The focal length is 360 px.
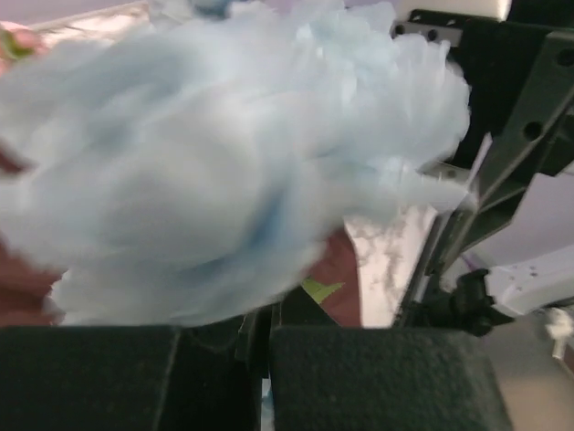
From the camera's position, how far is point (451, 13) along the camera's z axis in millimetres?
197

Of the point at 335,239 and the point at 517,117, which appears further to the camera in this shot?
the point at 335,239

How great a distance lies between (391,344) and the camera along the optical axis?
0.032 m

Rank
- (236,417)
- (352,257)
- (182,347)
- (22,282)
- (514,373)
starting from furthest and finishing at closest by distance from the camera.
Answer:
(514,373) > (352,257) > (22,282) > (236,417) > (182,347)

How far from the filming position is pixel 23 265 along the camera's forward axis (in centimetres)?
37.6

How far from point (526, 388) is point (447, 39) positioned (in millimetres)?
741

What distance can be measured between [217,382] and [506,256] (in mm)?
938

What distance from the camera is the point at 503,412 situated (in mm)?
29

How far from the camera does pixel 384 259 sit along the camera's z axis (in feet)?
2.170

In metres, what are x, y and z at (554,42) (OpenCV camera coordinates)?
(0.122, -0.079, 0.162)

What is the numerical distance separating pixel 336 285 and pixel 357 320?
2.45 inches

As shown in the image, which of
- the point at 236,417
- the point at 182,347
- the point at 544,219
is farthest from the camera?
the point at 544,219

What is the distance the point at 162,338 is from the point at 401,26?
232 millimetres

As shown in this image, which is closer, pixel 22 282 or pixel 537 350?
pixel 22 282

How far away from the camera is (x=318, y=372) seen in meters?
0.031

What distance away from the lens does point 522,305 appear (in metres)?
0.493

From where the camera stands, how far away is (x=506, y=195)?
0.190 metres

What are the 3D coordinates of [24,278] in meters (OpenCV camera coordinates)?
(-0.275, 0.066, 0.370)

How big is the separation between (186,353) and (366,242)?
2.110 feet

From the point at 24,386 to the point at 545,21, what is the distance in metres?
0.285

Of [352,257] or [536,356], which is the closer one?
[352,257]

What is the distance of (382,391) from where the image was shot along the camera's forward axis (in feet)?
0.098

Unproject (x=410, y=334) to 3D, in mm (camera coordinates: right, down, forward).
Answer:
(11, 11, 33)
